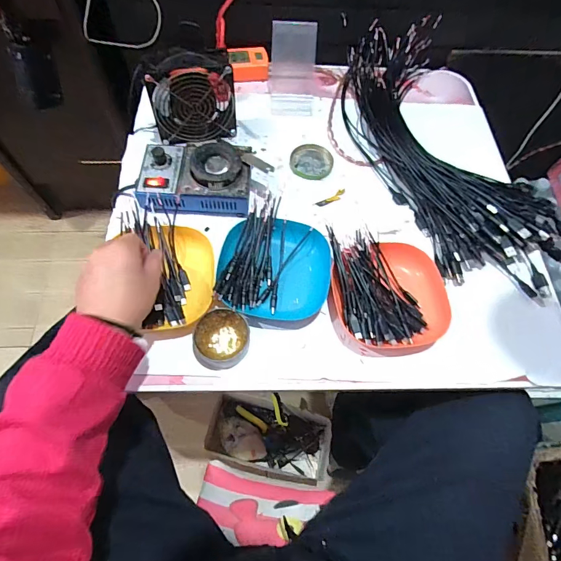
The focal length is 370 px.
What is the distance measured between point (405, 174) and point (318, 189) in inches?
5.30

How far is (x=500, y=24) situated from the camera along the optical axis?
2.755 feet

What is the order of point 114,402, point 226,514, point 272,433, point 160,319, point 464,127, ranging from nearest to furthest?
point 114,402
point 160,319
point 226,514
point 464,127
point 272,433

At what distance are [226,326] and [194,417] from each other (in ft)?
1.729

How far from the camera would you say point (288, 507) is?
536 millimetres

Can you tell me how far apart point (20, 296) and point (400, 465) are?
3.294 feet

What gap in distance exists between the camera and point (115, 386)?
33.7 centimetres

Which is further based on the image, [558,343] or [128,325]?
[558,343]

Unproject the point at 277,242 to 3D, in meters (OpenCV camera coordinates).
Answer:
(-0.004, -0.051, 0.489)

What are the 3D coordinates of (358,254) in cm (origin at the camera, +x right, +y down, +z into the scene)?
(9.9, -3.2, 46.5)

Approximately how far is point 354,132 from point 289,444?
674mm

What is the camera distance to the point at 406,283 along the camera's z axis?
0.481 meters

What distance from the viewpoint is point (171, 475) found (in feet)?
1.718

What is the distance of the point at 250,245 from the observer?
475 millimetres

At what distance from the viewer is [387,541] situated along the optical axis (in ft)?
1.439

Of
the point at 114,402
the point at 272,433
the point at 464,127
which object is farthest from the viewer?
the point at 272,433

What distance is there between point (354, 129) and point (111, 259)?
448 millimetres

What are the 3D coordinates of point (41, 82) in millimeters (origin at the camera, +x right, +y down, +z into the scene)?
(-425, -353, 658)

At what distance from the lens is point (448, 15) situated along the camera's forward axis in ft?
2.883

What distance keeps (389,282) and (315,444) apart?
529mm

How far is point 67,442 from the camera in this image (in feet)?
0.960

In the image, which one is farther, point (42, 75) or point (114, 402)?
point (42, 75)

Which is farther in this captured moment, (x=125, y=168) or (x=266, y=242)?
(x=125, y=168)
